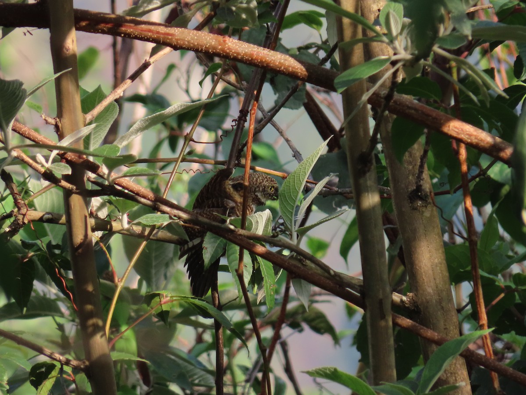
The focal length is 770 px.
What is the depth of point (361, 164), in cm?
78.5
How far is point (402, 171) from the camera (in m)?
0.954
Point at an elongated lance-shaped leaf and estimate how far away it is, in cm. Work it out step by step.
Pixel: (159, 119)
Opposite edges: (115, 142), (223, 95)
Span in the image = √((223 - 115)² + (142 - 95)²) = 118 px
Physical span ≈ 13.0 cm
Distance = focal length · physical span / span in the image = 770 · 13.0 / 118 = 84.8 cm
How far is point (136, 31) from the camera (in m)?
0.824
